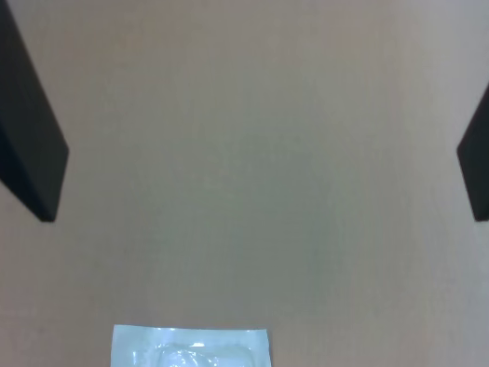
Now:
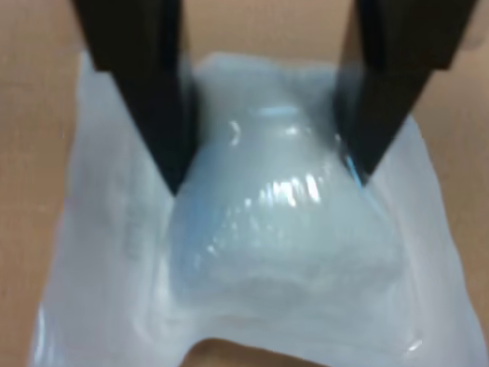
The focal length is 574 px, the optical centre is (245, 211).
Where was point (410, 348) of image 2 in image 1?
out of view
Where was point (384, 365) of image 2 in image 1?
out of view
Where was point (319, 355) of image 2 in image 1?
out of view
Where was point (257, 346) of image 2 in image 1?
out of view
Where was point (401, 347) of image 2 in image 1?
out of view
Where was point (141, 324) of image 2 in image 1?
out of view
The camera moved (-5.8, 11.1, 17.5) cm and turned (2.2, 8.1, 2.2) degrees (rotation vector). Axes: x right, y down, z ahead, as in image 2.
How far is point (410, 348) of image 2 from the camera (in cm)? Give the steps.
In image 1: out of view, so can't triangulate
Depth ≈ 11.7 cm
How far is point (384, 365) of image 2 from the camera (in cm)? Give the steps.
In image 1: out of view, so can't triangulate
Depth ≈ 11.6 cm
